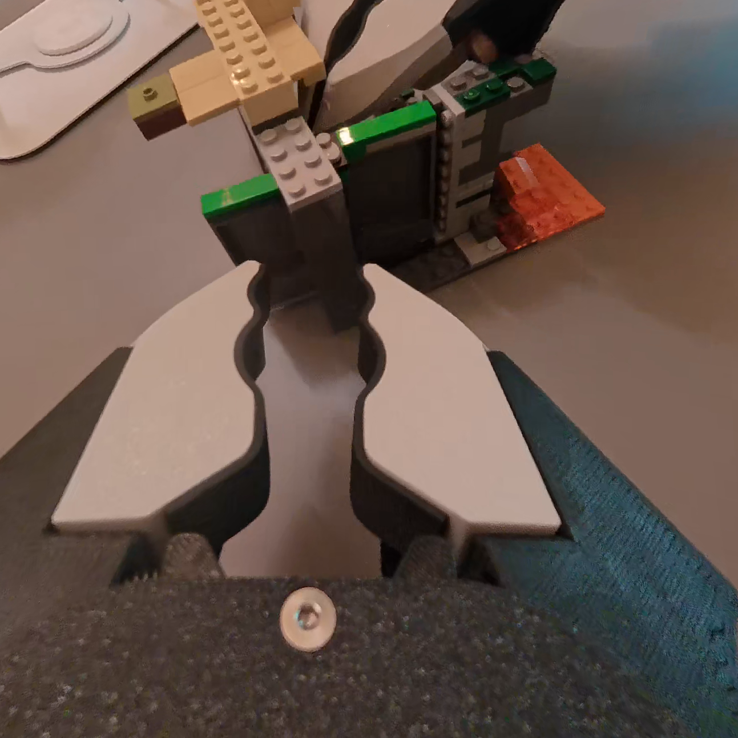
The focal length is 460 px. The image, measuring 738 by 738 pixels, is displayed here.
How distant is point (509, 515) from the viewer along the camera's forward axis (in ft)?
0.23

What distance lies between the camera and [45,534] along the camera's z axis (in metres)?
0.06

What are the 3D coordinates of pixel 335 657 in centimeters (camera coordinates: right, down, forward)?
(-0.4, 2.8, 5.1)

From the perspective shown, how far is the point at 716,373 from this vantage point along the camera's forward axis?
18.1 cm

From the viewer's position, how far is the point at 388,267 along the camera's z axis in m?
0.20

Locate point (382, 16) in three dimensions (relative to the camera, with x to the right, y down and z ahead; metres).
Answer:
(0.004, -0.119, 0.139)

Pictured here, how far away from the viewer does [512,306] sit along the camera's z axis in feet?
0.64

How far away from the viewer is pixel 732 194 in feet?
0.67

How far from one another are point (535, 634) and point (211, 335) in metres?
0.07

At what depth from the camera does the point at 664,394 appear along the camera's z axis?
180mm

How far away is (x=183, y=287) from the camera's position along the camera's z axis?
21.2 centimetres

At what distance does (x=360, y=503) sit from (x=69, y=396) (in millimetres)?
53

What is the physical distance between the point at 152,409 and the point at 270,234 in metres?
0.09

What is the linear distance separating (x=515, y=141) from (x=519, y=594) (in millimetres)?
224

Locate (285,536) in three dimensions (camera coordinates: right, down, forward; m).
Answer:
(-0.031, 0.057, 0.172)

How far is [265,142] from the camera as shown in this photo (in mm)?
128
